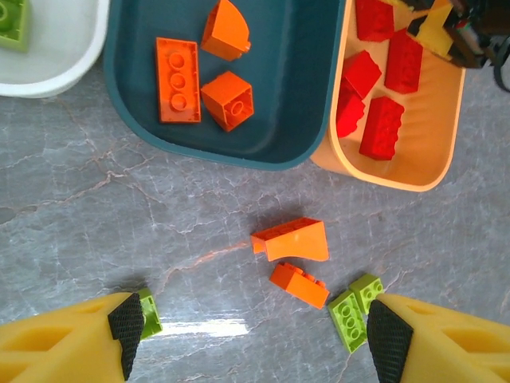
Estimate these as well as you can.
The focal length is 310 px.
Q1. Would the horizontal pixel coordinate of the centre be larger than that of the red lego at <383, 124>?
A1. no

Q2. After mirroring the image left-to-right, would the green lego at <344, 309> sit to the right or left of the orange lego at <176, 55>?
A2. left

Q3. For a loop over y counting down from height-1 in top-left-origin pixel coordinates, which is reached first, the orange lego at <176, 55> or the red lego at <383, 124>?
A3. the red lego

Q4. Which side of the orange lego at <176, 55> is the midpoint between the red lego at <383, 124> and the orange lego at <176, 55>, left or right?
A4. right

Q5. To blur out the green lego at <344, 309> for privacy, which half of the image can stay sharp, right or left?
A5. left

